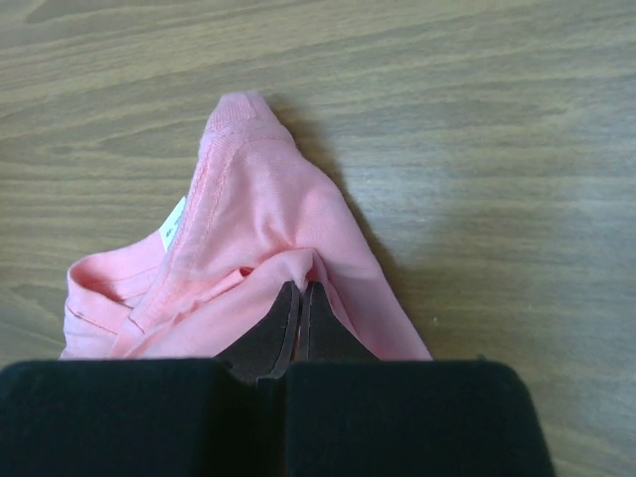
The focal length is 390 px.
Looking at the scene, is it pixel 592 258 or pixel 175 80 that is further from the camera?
pixel 175 80

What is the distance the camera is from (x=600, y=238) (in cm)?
11.8

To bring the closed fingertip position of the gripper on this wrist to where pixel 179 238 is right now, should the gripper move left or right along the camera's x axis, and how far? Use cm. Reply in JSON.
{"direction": "left", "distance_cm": 5.4}

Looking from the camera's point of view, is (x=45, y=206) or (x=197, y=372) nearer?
(x=197, y=372)

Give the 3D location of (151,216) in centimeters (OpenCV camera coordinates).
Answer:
(-8.6, -1.2, 19.8)

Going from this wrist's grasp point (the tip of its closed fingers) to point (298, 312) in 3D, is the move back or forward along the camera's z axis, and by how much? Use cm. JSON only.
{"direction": "back", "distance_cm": 3.7}

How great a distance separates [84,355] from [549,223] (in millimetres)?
242

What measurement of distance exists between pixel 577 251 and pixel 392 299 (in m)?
0.062

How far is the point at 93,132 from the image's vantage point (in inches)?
8.14

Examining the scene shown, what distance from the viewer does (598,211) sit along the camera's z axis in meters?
0.117

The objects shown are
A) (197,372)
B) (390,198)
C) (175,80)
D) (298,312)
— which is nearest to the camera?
(197,372)

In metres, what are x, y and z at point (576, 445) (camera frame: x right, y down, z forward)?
(0.086, 0.069, 0.130)

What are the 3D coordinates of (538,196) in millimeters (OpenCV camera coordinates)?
(69, -14, 124)

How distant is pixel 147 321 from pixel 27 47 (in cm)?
17.3

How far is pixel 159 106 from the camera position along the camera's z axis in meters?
0.185

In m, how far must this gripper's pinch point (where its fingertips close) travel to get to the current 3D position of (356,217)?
0.035

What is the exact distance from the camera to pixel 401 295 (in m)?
0.148

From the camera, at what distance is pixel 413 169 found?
0.139m

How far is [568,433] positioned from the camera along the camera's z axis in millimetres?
130

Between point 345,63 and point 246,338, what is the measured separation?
106mm

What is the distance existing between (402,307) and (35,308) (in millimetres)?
248

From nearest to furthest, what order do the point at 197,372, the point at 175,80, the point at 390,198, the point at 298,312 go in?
the point at 197,372 → the point at 298,312 → the point at 390,198 → the point at 175,80

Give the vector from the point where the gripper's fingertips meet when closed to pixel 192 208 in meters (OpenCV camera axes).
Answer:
(-0.046, -0.033, 0.009)

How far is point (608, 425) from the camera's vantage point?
0.125 metres

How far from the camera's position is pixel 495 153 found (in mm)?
127

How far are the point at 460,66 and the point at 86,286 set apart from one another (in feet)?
0.687

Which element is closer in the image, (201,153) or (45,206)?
(201,153)
